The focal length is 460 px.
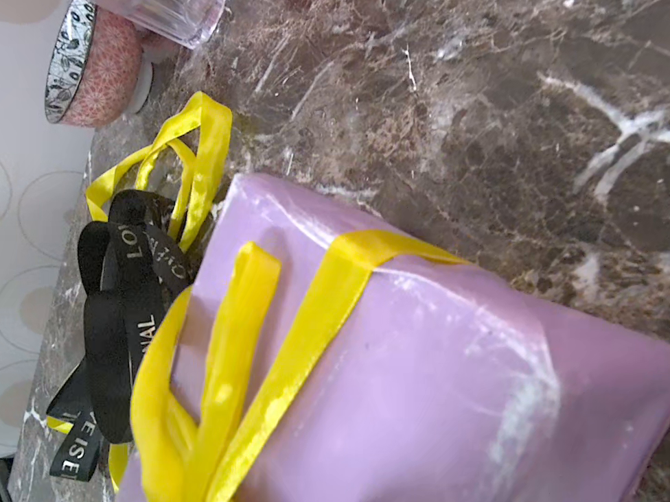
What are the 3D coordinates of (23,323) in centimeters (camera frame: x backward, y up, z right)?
(-64.2, -8.6, -36.2)

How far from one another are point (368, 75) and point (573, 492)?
0.708 ft

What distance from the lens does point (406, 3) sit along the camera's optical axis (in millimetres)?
242

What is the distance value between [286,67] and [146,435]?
9.21 inches

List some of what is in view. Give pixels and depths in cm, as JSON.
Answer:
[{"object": "loose yellow ribbon", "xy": [213, 132], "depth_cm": 34.1}, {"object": "black ribbon", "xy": [119, 318], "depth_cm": 36.4}]

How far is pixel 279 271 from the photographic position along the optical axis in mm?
133

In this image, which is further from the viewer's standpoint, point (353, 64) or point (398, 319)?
point (353, 64)

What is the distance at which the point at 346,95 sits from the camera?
0.262 meters

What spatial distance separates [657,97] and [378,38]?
0.494 feet

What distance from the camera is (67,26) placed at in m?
0.509

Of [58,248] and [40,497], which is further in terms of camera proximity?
[58,248]

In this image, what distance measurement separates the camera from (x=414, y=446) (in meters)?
0.086

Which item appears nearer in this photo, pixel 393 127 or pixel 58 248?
pixel 393 127

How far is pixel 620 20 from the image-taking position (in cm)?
15.3

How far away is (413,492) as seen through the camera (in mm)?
84

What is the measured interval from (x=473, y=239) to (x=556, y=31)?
81 millimetres

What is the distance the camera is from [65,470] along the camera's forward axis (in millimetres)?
381

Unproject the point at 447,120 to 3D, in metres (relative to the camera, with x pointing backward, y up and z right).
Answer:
(-0.204, 0.054, 0.051)
